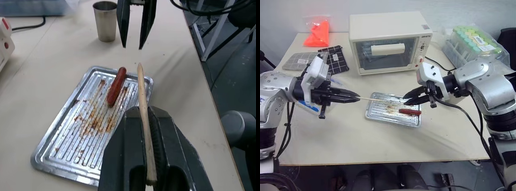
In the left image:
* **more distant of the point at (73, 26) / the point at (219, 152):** The point at (73, 26)
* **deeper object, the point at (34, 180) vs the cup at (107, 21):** The cup at (107, 21)
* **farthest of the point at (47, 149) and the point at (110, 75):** The point at (110, 75)
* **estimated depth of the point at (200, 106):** 32.5 cm
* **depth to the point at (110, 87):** 33.4 cm
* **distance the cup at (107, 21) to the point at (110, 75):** 14.7 cm
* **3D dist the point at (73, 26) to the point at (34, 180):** 43.5 cm
